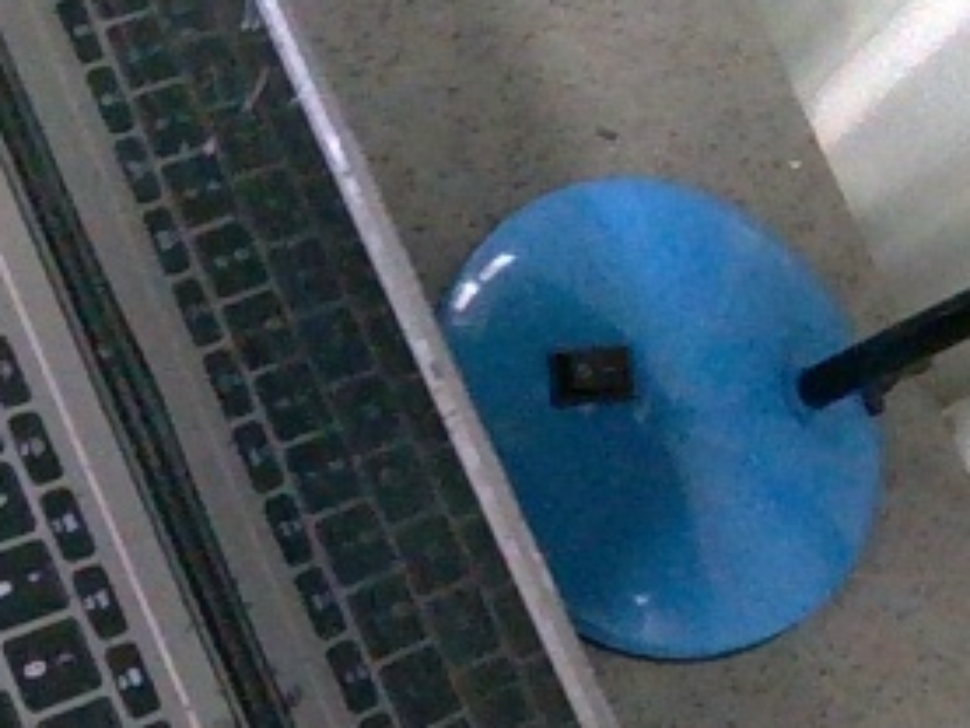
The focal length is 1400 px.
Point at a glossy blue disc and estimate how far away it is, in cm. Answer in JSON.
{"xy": [698, 512], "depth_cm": 37.7}
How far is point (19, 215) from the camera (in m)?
0.326
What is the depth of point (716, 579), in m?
0.379
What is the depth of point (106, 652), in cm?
30.9
